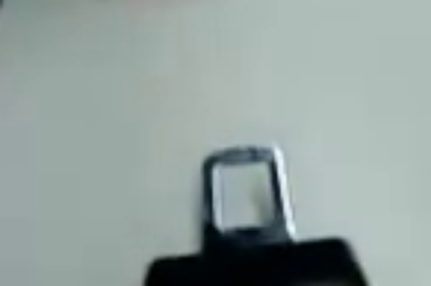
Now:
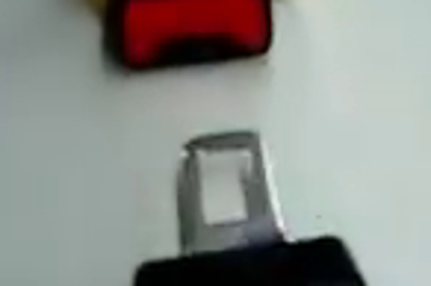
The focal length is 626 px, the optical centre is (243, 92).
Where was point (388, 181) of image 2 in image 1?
[283, 16]
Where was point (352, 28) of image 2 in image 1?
out of view
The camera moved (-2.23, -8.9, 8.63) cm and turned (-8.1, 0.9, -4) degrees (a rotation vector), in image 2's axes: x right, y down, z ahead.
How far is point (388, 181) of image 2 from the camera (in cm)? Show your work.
Same point in image 1: (283, 16)
Lens distortion: small
Without the rotation = (283, 16) rotated by (8.1, -0.9, 4) degrees = (283, -73)
Disparity in y = -73 - 181 = -254 px
Pixels from centre = -73 - 92 = -165 px
Depth = (focal length * move down - pixels from centre * move ahead) / disparity = (626 * (-8.9) - (-165) * 8.63) / (-254) = (-5571.4 - (-1423.95)) / (-254) = -4147.45 / (-254) = 16.3 cm
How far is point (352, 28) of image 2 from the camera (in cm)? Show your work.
Same point in image 1: out of view, so can't triangulate
Depth by eye ~ 20.8 cm
